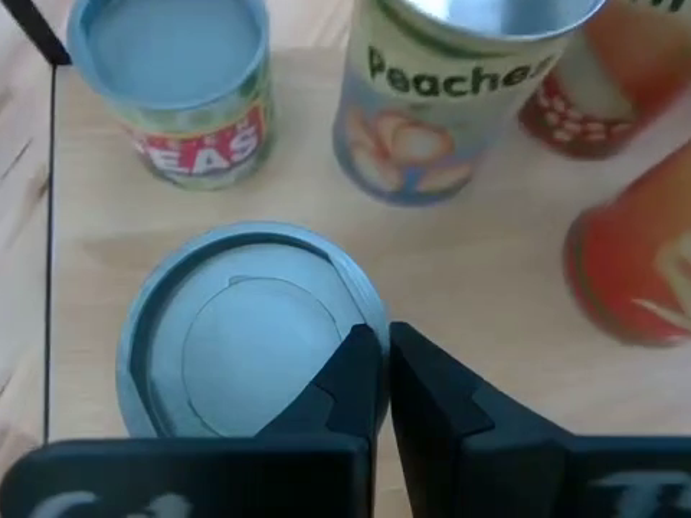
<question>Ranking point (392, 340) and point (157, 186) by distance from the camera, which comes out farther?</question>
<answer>point (157, 186)</answer>
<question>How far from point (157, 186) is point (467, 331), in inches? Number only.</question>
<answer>5.6</answer>
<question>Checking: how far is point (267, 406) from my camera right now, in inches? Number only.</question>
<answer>4.4</answer>
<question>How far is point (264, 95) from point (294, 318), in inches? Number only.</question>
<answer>3.6</answer>
